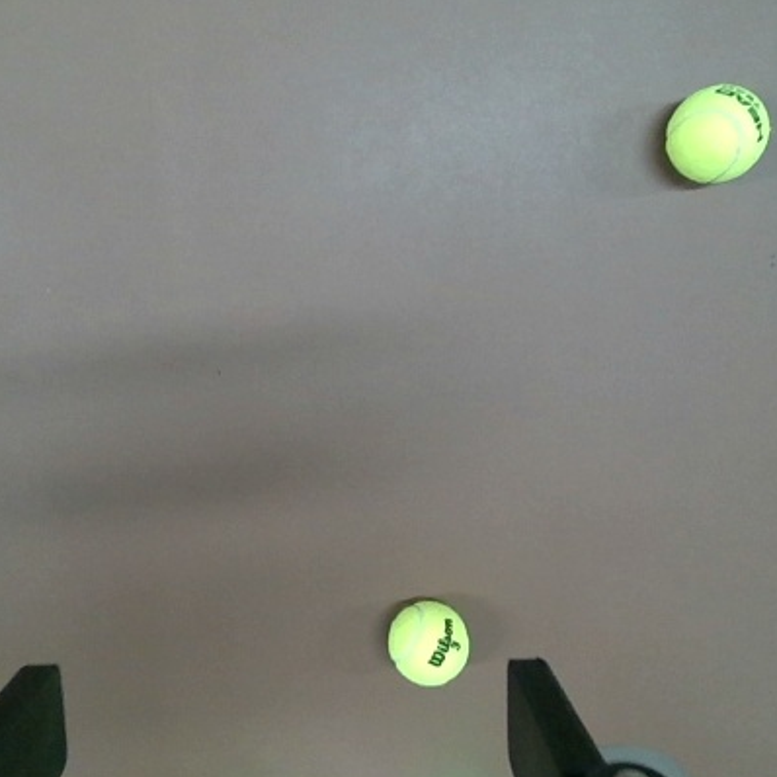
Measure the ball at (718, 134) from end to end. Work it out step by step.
Physical span ~ 6.5 cm
Edge pixels: (718, 84), (718, 182)
Span in the image = 182 - 84 = 98 px
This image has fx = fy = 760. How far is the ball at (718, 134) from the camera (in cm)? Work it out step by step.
Depth = focal length * physical span / span in the image = 760 * 6.5 / 98 = 50.4 cm
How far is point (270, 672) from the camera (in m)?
0.69
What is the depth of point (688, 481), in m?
0.63
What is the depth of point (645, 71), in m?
0.56
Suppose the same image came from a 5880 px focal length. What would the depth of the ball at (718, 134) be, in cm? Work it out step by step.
Depth = focal length * physical span / span in the image = 5880 * 6.5 / 98 = 390.0 cm
